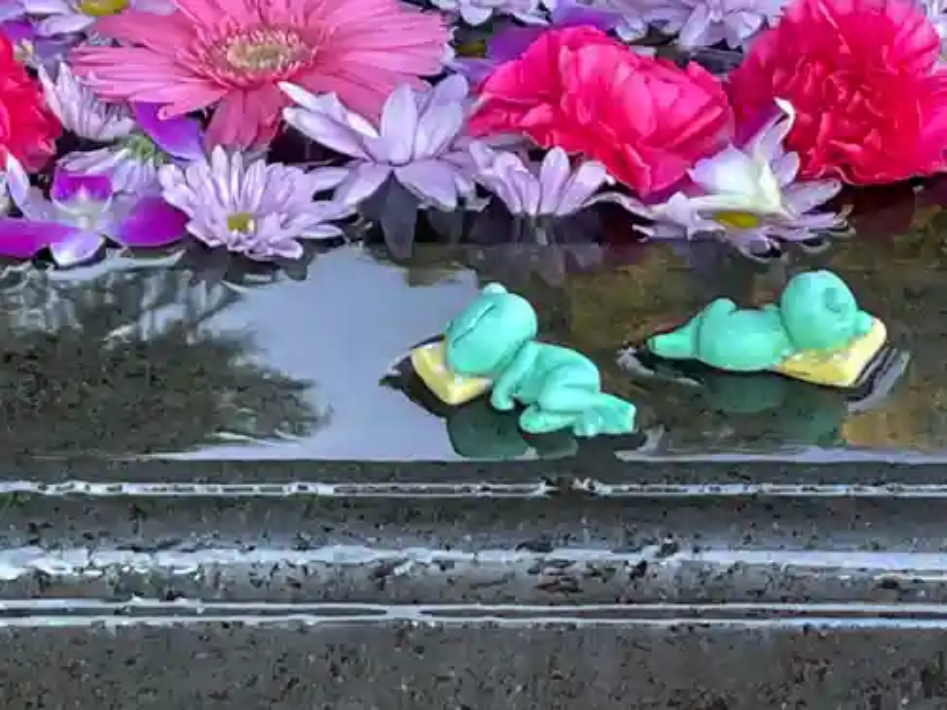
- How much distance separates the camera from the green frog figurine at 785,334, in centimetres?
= 59.2
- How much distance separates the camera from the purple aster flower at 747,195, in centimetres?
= 64.5
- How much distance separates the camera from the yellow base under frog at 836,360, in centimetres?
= 59.3
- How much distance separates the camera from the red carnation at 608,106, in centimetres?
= 64.7
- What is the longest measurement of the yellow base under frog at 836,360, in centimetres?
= 2.5
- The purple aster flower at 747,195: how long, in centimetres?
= 5.1
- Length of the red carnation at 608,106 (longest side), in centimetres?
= 6.0
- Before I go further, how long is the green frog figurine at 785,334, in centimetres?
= 5.1
